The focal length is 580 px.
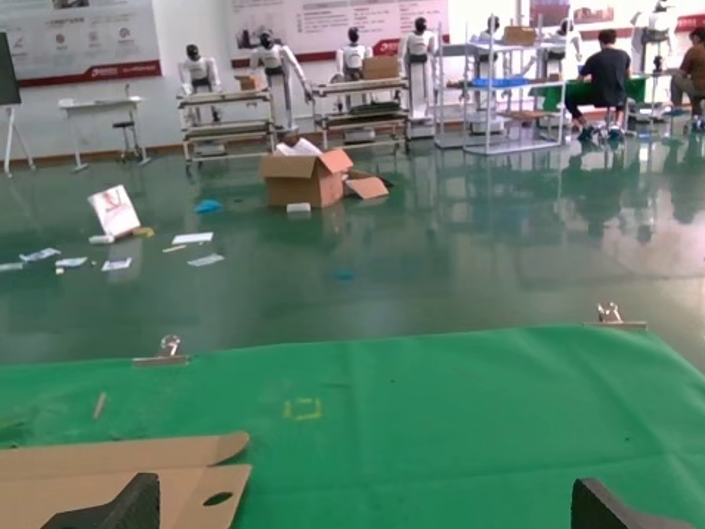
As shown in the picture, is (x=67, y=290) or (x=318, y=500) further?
(x=67, y=290)

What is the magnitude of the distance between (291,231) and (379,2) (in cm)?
326.9

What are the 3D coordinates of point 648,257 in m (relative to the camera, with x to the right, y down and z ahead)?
(1.626, -0.038, 3.234)

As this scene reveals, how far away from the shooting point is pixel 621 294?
280.9 centimetres

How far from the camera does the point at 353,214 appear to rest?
14.207 ft

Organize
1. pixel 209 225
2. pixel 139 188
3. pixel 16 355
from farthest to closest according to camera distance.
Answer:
pixel 139 188 > pixel 209 225 > pixel 16 355

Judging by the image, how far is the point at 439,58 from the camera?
592.0cm

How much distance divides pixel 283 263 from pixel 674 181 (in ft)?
10.893

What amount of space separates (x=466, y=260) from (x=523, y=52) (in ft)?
11.178

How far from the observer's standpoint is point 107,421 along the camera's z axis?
632mm

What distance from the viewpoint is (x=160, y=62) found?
19.784ft

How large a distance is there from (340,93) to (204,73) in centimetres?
146.6

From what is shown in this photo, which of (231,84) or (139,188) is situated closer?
(139,188)

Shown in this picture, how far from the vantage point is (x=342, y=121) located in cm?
601.8

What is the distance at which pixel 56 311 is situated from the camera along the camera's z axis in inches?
116.59

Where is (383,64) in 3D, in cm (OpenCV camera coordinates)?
(31.8, -206.5, 591.0)

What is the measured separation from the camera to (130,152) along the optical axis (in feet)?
20.819

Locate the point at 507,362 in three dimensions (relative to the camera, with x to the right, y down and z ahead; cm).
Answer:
(18.5, 11.7, 70.3)

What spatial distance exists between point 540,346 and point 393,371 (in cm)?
18.9

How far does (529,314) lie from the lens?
2.668 meters

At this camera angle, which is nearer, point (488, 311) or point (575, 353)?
point (575, 353)

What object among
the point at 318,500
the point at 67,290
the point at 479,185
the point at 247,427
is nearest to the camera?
the point at 318,500

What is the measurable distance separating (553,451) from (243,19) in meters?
6.212
